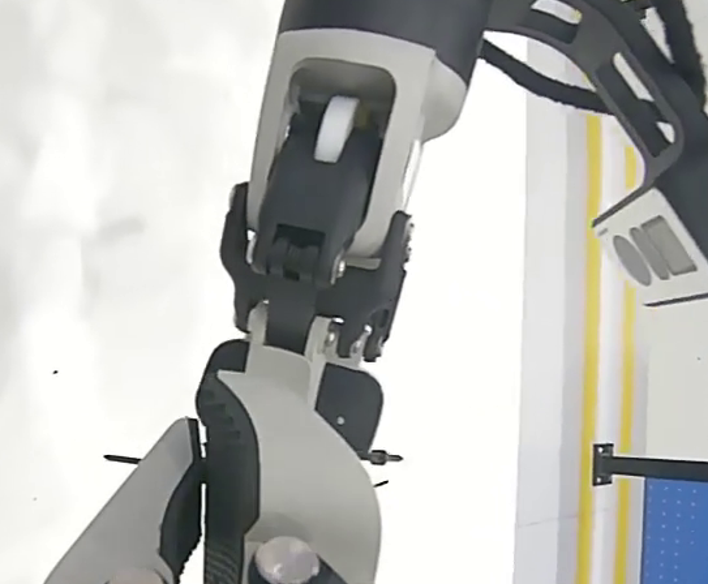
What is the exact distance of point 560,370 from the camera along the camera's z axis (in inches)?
64.25

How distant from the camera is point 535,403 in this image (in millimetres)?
1539

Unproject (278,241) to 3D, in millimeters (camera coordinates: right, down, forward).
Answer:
(-20, -13, 165)

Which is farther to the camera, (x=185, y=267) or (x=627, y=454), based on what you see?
(x=627, y=454)

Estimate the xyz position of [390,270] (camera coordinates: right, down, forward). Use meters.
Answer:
(0.009, -0.006, 0.179)

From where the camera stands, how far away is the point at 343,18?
16.4 centimetres

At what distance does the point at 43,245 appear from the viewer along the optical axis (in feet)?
0.931

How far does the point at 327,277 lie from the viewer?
164 millimetres

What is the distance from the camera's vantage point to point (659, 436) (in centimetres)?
164.8

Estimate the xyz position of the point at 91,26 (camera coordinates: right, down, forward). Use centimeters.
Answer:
(-13.3, -13.6, 31.3)

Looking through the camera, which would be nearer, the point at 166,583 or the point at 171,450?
the point at 166,583

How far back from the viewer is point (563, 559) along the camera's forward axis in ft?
5.243

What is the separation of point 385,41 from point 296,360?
0.271ft

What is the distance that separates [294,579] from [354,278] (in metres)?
0.105

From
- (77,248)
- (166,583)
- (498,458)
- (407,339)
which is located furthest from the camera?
(498,458)

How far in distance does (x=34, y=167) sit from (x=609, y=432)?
65.55 inches

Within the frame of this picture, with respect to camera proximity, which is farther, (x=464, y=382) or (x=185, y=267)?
(x=464, y=382)

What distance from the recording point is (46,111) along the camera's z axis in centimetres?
29.1

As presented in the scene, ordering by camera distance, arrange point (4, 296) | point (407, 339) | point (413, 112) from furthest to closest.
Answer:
1. point (407, 339)
2. point (4, 296)
3. point (413, 112)

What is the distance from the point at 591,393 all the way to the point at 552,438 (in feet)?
0.730

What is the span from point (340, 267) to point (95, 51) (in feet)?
0.737

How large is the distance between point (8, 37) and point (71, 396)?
172 millimetres

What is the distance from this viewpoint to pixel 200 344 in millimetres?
346
